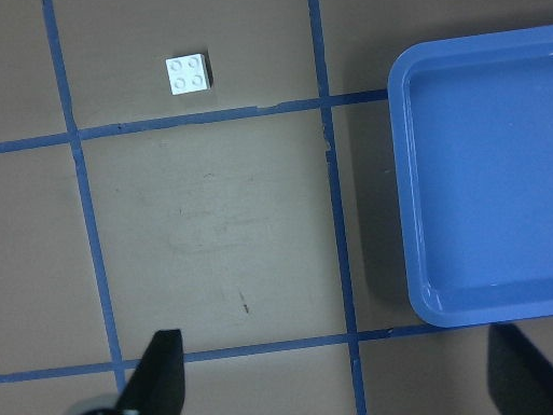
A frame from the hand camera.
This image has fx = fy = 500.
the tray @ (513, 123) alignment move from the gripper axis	19.3 cm right and 5.5 cm up.
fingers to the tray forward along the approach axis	32.0 cm.
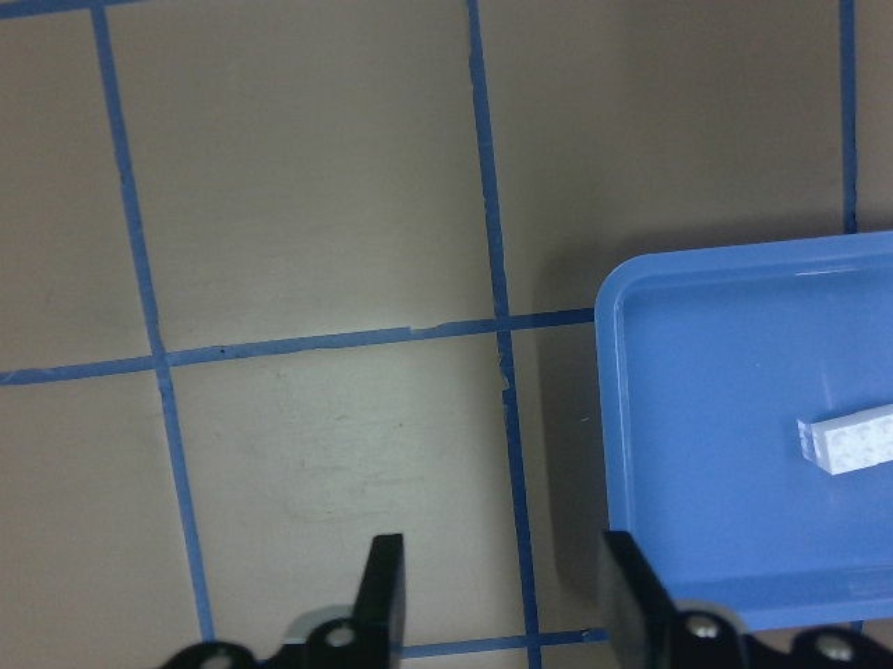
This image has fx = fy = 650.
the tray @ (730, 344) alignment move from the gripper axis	17.9 cm right and 1.9 cm up.
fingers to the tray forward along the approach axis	29.2 cm.
